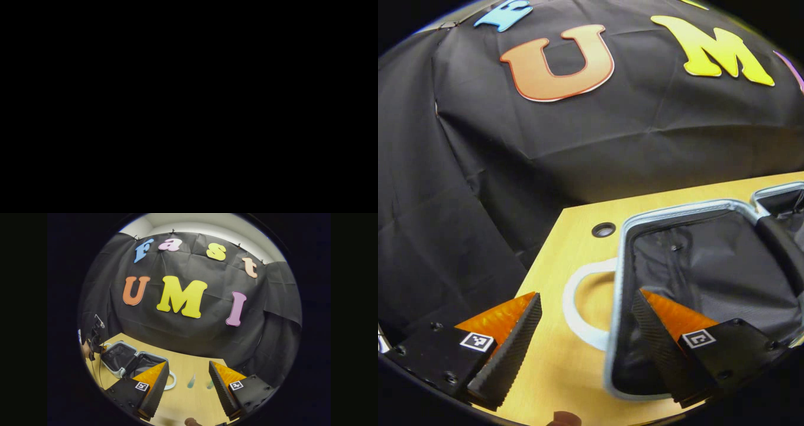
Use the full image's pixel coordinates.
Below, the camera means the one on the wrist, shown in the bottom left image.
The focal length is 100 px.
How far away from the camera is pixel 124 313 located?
0.857 m

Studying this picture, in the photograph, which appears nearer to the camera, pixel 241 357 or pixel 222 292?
pixel 222 292

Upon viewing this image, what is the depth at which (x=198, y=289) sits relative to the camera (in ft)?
2.343

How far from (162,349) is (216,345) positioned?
1.676ft

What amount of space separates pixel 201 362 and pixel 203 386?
1.002ft

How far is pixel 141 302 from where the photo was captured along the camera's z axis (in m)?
0.807

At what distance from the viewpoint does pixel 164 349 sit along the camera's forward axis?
887 mm

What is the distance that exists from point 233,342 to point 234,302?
0.421 meters

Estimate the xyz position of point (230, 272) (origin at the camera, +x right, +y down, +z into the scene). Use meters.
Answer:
(0.386, -0.560, 0.666)

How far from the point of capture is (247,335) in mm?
844

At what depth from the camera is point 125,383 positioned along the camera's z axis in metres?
0.064

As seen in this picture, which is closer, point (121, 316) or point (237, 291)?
point (237, 291)

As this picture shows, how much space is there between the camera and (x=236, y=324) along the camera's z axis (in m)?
0.779

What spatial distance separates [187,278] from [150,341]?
2.407 feet

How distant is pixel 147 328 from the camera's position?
85.6 centimetres

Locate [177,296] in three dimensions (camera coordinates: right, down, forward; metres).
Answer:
(-0.075, -0.294, 0.744)

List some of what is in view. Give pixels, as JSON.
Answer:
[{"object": "suitcase", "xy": [130, 349]}]
